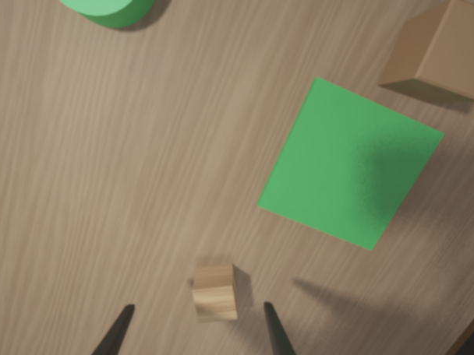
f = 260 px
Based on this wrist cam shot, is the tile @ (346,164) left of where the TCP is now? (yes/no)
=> No
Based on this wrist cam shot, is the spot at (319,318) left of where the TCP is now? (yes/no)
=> No
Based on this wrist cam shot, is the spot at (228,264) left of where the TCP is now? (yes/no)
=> No
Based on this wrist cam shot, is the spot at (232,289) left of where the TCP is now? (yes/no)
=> No
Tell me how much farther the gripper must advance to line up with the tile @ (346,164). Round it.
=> I'd say 4 centimeters.
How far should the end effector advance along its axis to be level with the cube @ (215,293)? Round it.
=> About 2 centimeters, forward only.
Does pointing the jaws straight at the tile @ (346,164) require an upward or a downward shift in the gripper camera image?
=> The answer is up.
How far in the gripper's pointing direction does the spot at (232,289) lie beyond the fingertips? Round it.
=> 2 centimeters from the fingertips.
